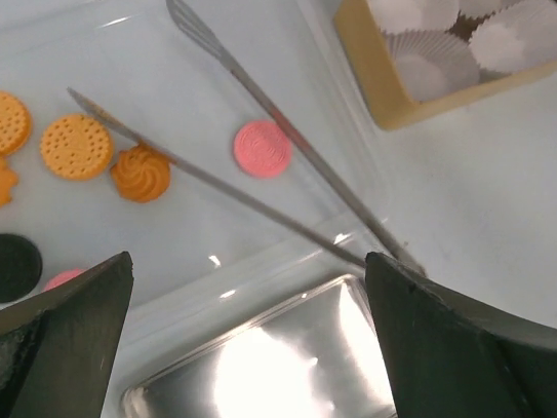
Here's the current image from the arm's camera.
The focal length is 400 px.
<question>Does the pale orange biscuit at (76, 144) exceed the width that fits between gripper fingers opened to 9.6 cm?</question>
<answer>No</answer>
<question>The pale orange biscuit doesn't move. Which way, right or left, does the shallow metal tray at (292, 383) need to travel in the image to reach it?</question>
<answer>Left</answer>
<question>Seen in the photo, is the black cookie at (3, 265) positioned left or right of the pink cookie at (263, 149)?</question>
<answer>Left</answer>
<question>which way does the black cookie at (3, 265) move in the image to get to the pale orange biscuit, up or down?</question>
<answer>Up</answer>
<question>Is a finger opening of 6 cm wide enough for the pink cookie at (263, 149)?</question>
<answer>Yes</answer>
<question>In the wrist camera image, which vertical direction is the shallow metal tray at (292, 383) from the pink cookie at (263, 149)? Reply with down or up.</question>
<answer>Down</answer>
